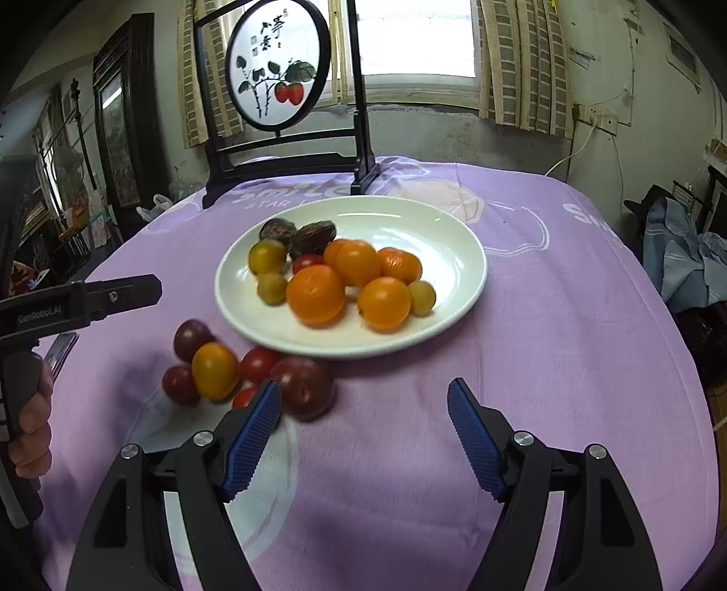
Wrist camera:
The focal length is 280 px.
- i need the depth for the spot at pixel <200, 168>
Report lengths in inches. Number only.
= 47.2
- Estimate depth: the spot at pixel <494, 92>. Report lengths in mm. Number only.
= 574
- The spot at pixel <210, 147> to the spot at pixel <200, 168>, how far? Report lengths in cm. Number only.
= 101.5
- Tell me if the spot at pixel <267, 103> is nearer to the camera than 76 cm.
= yes
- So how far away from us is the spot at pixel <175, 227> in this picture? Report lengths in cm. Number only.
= 43.1
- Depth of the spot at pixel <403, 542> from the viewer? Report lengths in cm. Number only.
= 10.8
